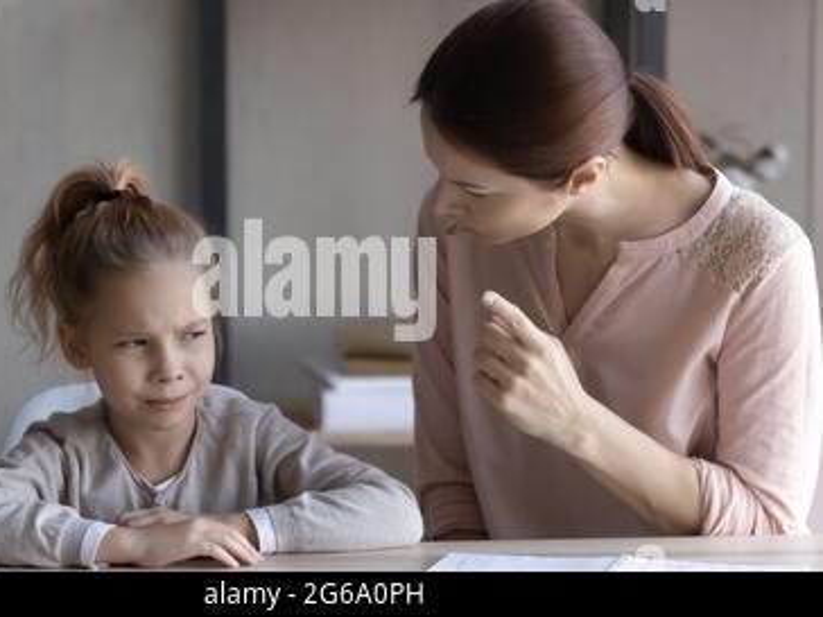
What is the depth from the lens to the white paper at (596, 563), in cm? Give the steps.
Edges: (429, 568), (811, 568)
Real size across the line of sight ≈ 31.3 cm
Size in pixels = 811 - 429 = 382 px
Focal length ≈ 3830 px
Depth = focal length · real size / size in pixels = 3830 · 31.3 / 382 = 313.8 cm
